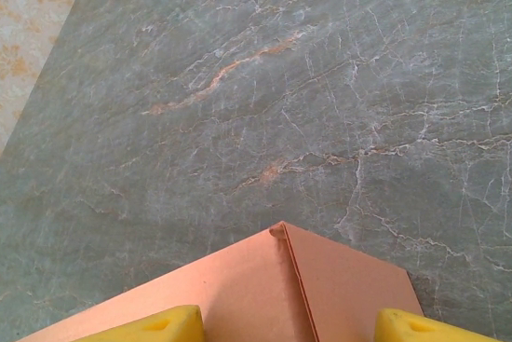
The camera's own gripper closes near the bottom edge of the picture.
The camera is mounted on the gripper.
<question>How far is the box at [268, 314] displaced sideways from the gripper fingers in inches? Just the number. Count left as positive.</question>
<answer>+0.2</answer>
